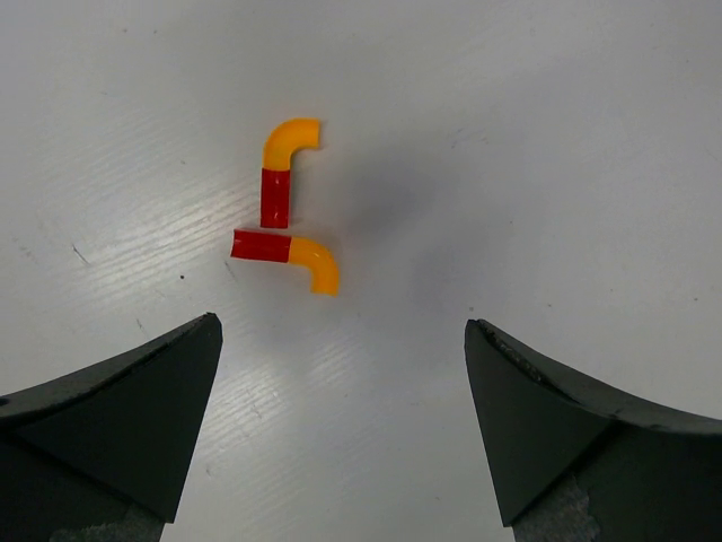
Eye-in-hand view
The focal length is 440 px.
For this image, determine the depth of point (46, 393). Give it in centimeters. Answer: 8.2 centimeters or so.
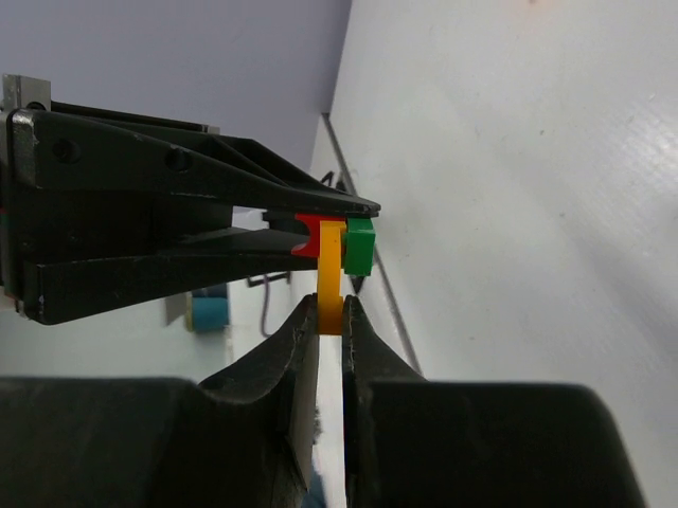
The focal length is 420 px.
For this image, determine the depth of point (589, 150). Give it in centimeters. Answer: 24.3 centimeters or so.
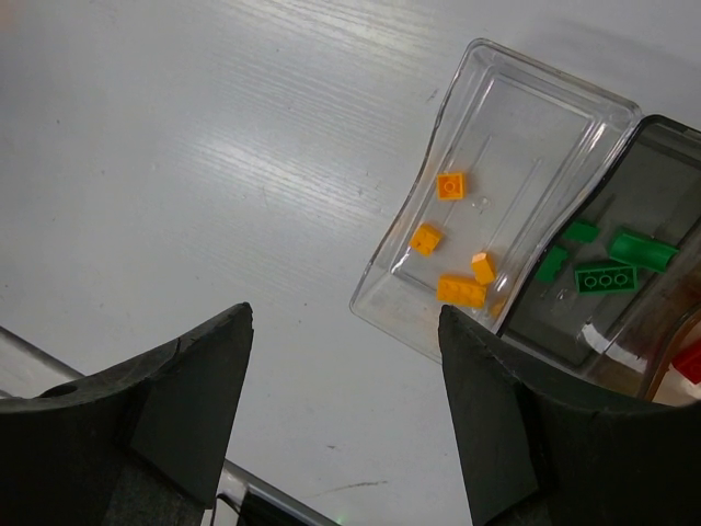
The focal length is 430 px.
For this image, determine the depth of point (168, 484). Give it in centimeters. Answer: 8.7 centimeters or so.
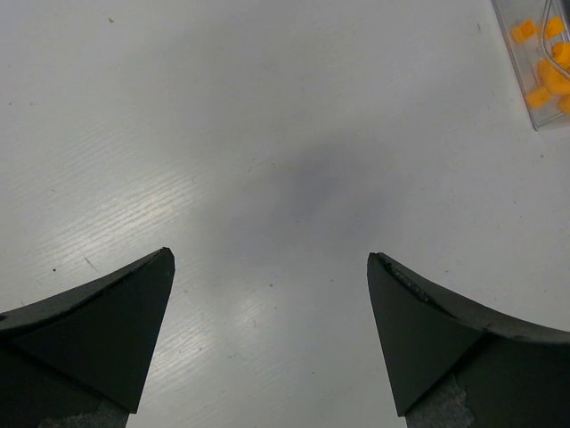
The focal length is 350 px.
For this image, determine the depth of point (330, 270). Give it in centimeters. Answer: 33.9 centimeters or so.
